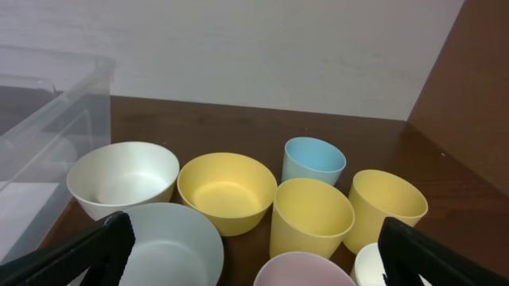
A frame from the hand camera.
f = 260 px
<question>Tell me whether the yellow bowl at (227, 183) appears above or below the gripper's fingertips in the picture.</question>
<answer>Above.</answer>
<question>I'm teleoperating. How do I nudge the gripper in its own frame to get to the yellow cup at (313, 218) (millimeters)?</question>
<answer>Right 67 mm, down 123 mm, forward 152 mm.</answer>
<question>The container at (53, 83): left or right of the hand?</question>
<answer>Left.</answer>
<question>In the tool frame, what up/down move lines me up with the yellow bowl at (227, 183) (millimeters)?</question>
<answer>Down 135 mm.</answer>
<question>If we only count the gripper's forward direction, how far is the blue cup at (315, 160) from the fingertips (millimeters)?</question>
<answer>Approx. 240 mm.</answer>
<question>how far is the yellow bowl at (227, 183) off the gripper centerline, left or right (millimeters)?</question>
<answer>Left 37 mm.</answer>
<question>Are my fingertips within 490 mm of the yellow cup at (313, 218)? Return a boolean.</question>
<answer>True</answer>
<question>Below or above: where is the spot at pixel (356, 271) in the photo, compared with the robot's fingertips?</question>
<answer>Below.</answer>
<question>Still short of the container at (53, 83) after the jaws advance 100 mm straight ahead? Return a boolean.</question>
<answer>True</answer>
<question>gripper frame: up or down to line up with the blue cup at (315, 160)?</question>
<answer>Down.</answer>
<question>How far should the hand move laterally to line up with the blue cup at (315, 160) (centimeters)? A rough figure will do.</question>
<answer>Right 8 cm.</answer>
